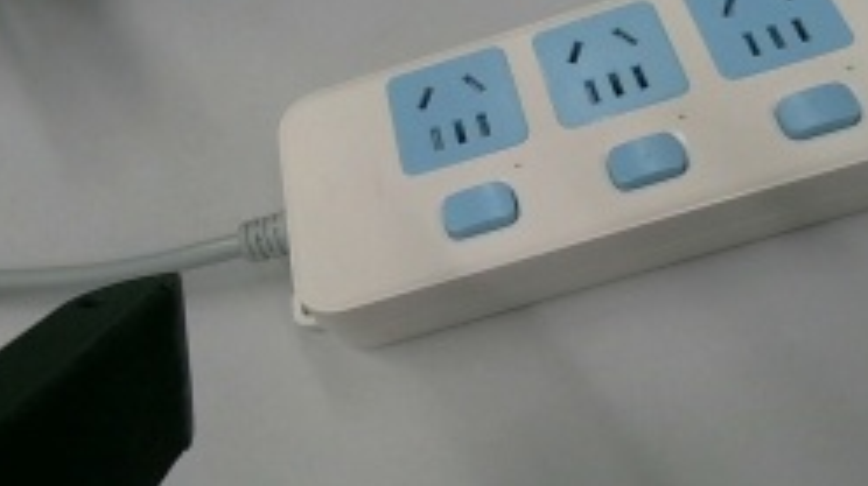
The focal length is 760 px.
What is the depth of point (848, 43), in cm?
18.7
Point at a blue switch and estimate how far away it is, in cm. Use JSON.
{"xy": [481, 211], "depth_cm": 18.5}
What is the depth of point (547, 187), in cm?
18.7
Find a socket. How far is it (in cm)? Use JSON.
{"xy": [775, 138], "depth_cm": 18.0}
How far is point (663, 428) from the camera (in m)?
0.183
